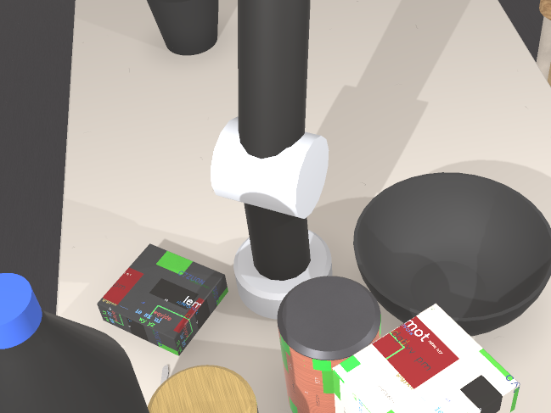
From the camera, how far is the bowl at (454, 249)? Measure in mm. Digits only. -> 759
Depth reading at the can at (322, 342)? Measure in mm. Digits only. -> 578
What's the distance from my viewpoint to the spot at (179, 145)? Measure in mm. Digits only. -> 904
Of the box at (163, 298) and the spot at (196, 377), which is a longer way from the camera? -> box at (163, 298)
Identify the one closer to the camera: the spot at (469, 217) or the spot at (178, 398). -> spot at (178, 398)
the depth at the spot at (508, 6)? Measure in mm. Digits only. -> 2320
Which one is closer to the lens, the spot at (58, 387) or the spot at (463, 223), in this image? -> spot at (58, 387)
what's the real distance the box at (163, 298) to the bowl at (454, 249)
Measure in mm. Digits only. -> 264
